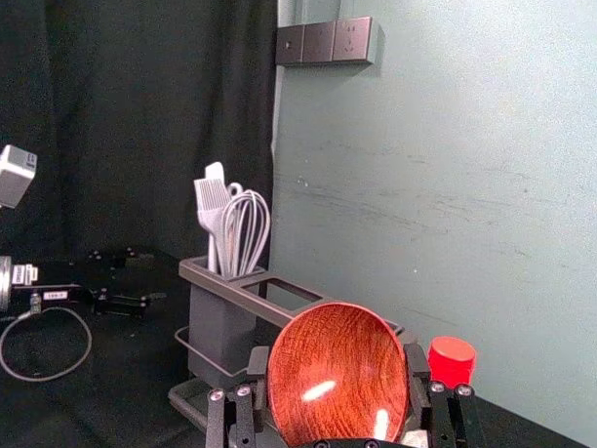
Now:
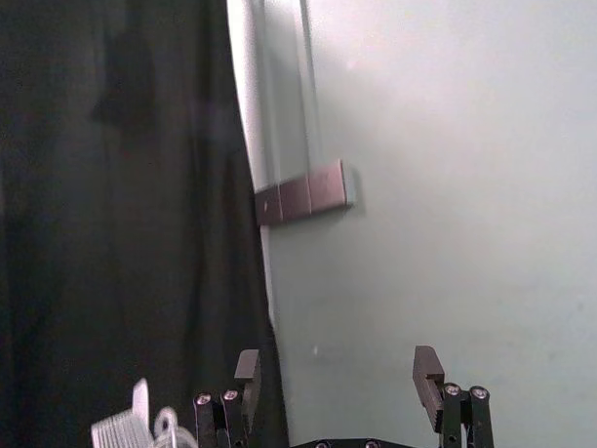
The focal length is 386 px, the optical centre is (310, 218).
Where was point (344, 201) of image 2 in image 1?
[364, 58]
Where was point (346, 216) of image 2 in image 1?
[362, 73]
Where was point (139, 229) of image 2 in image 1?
[166, 41]
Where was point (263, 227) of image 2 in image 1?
[280, 67]
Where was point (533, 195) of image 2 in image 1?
[528, 94]
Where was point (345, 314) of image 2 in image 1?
[339, 161]
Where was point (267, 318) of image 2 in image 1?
[269, 151]
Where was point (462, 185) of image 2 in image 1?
[473, 70]
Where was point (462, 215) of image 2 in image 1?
[464, 97]
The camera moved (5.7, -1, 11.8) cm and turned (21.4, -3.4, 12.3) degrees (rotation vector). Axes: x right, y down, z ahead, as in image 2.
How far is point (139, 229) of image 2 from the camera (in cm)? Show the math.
In image 1: (166, 41)
Lens distortion: small
Corrected for the turn = (166, 41) rotated by (-21.4, 3.4, -12.3) degrees = (185, 225)
Shift in x = 185 − 139 = 46 px
Pixels from centre = 185 − 310 = -125 px
Depth = (focal length × move right − pixels from centre × move ahead) / shift = (386 × 5.7 − (-125) × 11.8) / 46 = (2200.2 − (-1475)) / 46 = 3675.2 / 46 = 79.9 cm
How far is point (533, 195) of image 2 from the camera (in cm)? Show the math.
In image 1: (528, 94)
Lens distortion: small
Corrected for the turn = (528, 94) rotated by (-21.4, 3.4, -12.3) degrees = (527, 196)
Shift in x = 527 − 533 = -6 px, too small to triangulate
Estimated depth ≈ 58.6 cm
